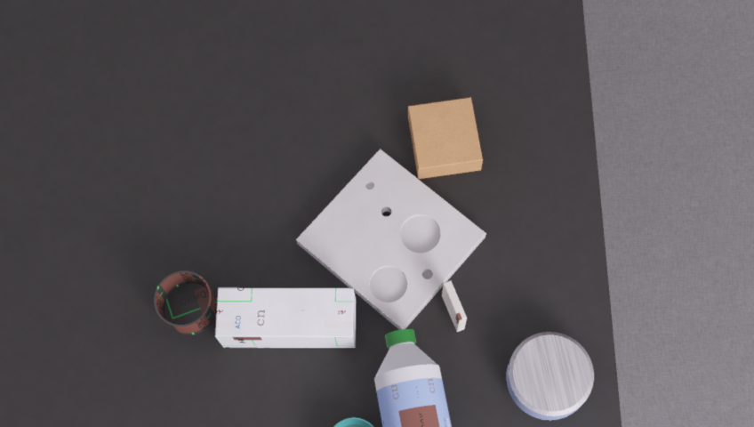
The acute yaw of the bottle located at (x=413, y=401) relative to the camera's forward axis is 6 degrees.
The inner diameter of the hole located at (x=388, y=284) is 0.04 m.
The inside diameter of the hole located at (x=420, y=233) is 0.04 m.
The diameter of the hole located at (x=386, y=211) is 0.01 m.
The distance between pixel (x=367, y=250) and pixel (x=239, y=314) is 0.15 m.
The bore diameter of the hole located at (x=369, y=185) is 0.01 m.
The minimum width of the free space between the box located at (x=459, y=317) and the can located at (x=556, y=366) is 0.06 m.
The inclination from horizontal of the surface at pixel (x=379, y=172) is 0 degrees.
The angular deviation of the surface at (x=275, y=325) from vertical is 90 degrees.
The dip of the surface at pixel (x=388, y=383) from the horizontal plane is 40 degrees.
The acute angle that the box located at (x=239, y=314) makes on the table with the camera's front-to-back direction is 85 degrees.
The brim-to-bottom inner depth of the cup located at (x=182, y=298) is 0.04 m.
